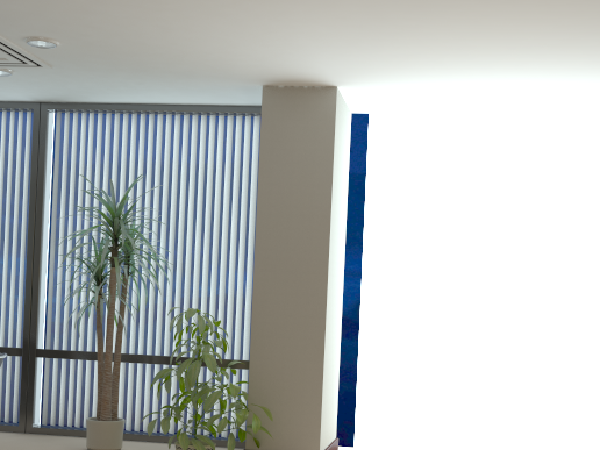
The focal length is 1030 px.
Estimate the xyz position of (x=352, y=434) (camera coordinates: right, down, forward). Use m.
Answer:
(1.82, 7.19, 34.75)

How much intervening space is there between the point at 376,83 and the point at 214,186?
2.04 m

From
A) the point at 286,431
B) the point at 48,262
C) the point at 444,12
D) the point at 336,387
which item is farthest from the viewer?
the point at 48,262

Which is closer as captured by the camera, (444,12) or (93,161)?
(444,12)

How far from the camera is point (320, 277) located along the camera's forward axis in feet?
26.7

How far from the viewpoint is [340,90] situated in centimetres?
837

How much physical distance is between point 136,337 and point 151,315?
264 millimetres

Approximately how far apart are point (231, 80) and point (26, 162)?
2.51m

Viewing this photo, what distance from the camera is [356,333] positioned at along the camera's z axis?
35.0m

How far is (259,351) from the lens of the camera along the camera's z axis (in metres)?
8.16

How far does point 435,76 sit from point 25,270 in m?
4.31

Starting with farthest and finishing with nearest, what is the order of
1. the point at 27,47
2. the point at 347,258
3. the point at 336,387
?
1. the point at 347,258
2. the point at 336,387
3. the point at 27,47

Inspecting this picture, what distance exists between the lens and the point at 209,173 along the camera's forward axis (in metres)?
9.34

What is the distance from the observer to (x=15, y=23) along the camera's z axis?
6829 millimetres

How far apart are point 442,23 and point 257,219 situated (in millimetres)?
2554

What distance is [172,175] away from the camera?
30.9ft

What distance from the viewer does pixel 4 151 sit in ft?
31.6

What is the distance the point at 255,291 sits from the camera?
8209mm

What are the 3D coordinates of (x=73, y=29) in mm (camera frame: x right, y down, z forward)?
(-1492, -1280, 6901)

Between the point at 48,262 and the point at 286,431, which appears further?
the point at 48,262

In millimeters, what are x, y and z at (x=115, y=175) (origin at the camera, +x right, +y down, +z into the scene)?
(-1687, -450, 9465)

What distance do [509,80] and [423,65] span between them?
76 centimetres

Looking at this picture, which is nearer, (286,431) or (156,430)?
(286,431)
